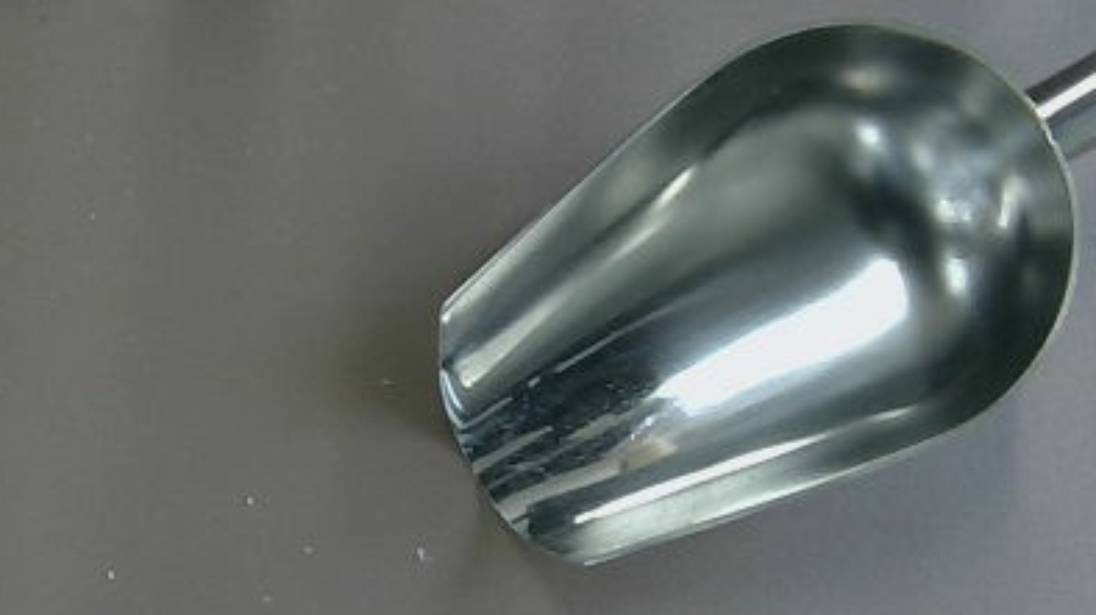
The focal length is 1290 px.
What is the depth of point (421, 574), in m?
0.311
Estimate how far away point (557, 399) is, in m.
0.300
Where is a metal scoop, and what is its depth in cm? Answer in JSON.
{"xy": [785, 290], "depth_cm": 29.2}
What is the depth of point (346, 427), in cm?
31.7
